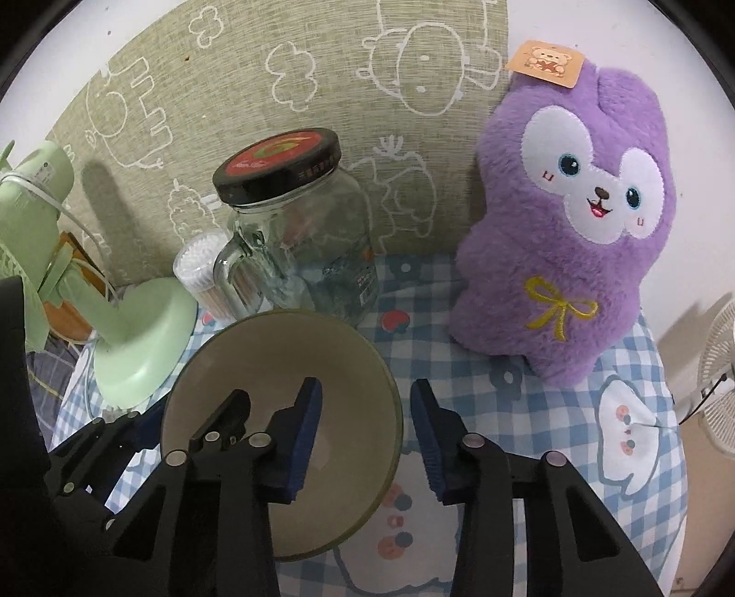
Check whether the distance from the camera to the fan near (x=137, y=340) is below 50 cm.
yes
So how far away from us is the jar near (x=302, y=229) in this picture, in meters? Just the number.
0.138
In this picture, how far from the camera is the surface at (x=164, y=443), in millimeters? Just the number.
109
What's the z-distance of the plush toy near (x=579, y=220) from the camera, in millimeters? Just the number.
102
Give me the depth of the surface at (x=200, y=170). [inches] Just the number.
7.7
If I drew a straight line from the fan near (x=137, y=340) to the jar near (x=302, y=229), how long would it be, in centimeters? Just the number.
23.2
